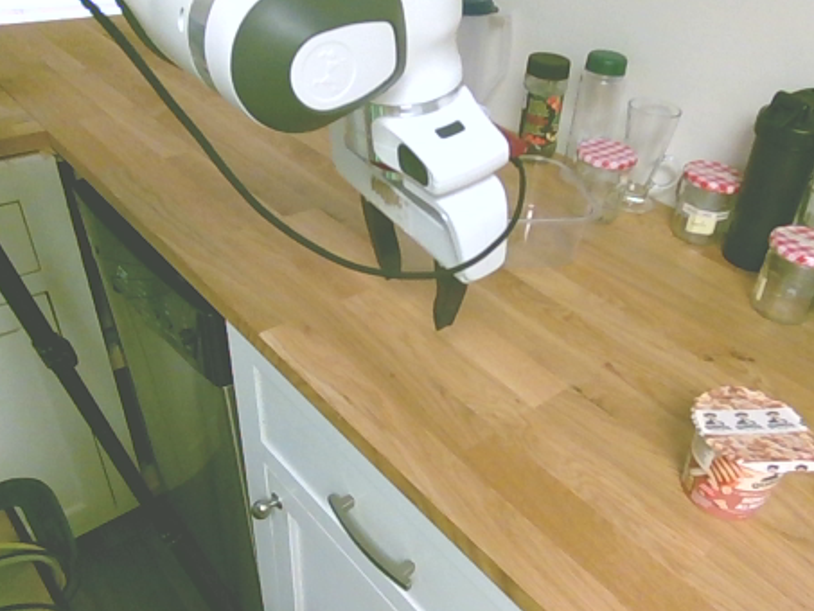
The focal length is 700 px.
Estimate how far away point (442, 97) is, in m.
0.48
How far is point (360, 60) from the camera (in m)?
0.40
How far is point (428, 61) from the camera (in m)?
0.46
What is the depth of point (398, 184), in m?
0.55
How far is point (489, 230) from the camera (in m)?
0.50
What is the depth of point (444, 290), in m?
0.58
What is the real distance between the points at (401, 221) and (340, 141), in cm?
9.4
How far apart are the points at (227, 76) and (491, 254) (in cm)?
21.5
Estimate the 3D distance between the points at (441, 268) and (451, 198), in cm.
9.3
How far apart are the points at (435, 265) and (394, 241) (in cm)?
9.7
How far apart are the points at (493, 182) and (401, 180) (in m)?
0.08
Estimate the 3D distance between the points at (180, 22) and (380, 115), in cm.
13.2
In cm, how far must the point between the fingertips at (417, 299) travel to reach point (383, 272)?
4.3
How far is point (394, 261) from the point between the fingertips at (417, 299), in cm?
4.4
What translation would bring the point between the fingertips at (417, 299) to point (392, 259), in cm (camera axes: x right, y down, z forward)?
-2.4, -3.8, 0.7
